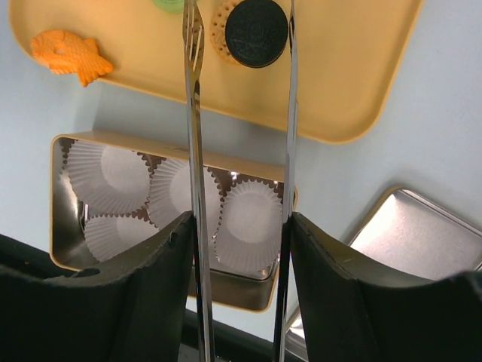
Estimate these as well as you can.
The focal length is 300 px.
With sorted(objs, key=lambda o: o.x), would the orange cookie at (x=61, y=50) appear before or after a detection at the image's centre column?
Before.

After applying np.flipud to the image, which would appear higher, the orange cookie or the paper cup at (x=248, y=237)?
The paper cup.

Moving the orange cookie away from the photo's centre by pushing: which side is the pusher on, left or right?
Right.

